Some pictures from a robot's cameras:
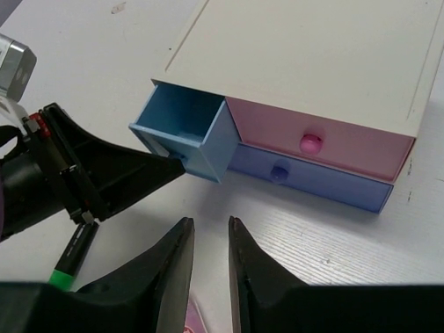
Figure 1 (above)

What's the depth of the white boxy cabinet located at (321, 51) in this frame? 0.292 meters
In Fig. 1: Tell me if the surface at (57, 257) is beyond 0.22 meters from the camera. Yes
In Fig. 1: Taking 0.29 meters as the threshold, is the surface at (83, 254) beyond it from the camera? Yes
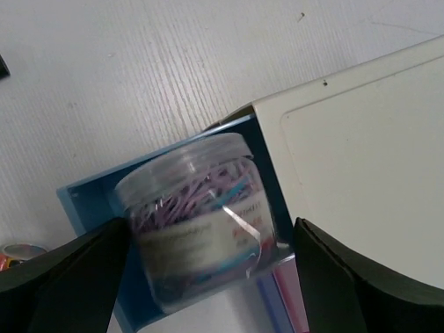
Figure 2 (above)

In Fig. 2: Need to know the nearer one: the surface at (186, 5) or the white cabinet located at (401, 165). The white cabinet located at (401, 165)
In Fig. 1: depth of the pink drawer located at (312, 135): 0.293 meters
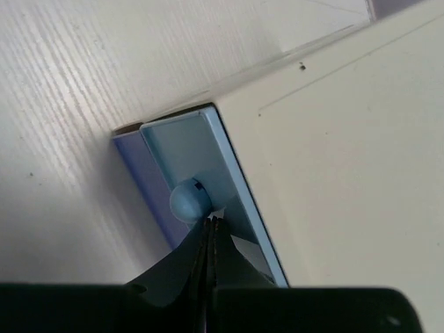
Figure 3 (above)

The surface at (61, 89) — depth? 0.231 meters
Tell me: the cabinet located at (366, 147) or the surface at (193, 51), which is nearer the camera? The cabinet located at (366, 147)
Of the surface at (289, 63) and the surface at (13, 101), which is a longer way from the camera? The surface at (13, 101)
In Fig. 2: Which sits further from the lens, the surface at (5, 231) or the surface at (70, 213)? The surface at (5, 231)
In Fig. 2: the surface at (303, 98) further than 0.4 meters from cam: No
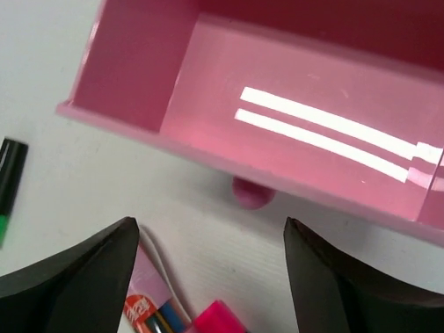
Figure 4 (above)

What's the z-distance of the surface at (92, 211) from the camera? 0.306 meters
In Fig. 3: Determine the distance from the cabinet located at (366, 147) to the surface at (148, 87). 0.171 meters
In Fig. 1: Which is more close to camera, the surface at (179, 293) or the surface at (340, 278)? The surface at (179, 293)
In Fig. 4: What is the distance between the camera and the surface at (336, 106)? 0.173 meters
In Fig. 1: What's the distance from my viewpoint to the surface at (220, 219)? 0.416 meters
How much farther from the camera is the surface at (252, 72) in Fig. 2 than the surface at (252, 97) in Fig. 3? 0.207 meters
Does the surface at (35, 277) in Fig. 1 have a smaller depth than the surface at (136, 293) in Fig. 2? No
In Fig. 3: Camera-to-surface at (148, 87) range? 0.259 meters
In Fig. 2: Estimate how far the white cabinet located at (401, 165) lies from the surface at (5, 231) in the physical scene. 0.296 meters
